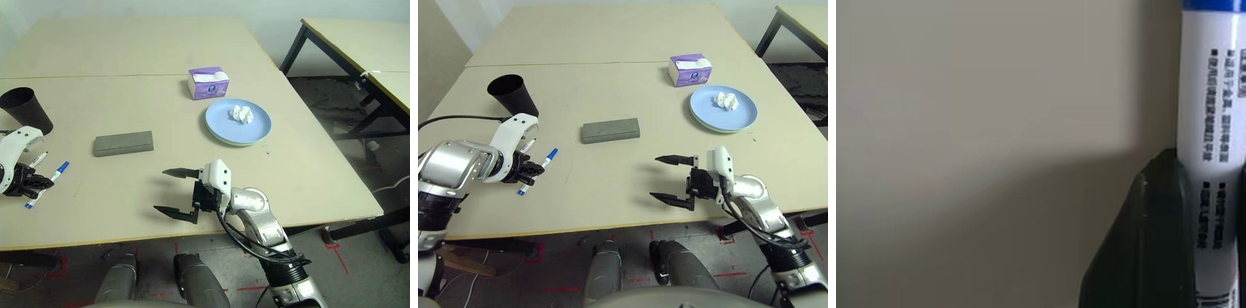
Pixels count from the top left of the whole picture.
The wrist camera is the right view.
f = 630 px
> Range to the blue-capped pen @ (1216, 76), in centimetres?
11.0
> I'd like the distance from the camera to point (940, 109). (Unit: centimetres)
12.6
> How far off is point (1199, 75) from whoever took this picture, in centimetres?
11.1
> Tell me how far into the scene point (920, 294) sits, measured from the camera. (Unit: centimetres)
13.7
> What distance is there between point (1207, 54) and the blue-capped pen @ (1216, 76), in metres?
0.004
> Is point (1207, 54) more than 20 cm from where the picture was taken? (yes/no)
No.
